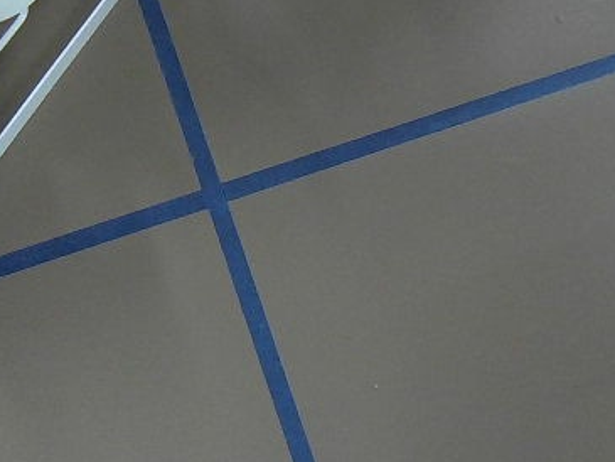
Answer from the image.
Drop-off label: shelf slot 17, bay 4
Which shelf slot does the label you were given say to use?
The label says to use shelf slot 17.
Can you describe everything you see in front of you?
I see a plain grey-brown surface with two strips of blue tape crossing on it. In the top left corner there is a pale, straight bar running diagonally, with part of a whitish object beside it. The rest of the surface is almost entirely bare.
Need depth of the point at [12, 130] from the camera. Give it in m.
0.387
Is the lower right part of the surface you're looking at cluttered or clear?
Clear, apart from a tiny speck.
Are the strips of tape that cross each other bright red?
No, they're blue.
